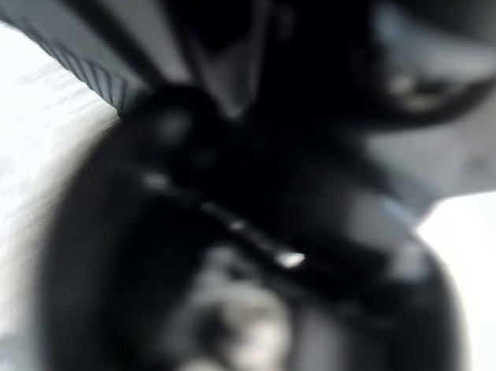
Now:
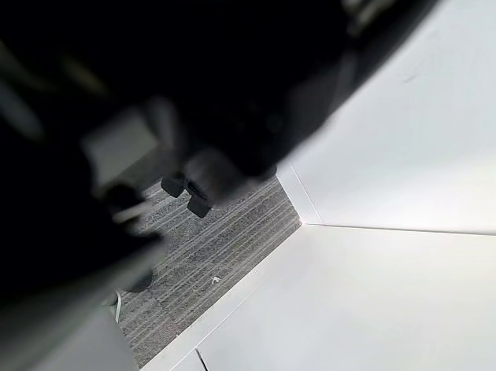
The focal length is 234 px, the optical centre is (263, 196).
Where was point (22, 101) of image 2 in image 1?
moved
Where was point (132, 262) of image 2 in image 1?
on the gripper
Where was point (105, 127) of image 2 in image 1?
moved
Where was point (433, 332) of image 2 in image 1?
out of view
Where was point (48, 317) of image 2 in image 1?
on the gripper
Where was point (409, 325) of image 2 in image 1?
out of view
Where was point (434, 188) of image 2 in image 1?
out of view
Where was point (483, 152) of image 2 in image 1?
out of view
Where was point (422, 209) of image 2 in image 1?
out of view
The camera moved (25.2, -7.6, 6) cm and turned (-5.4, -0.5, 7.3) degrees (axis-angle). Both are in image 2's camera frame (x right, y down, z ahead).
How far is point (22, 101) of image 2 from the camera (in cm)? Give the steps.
In image 1: it moved, so can't triangulate
Depth by eye ≈ 3.9 cm
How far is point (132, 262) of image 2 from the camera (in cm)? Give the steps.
In image 1: it moves with the camera, so can't triangulate
Depth by eye ≈ 5.7 cm
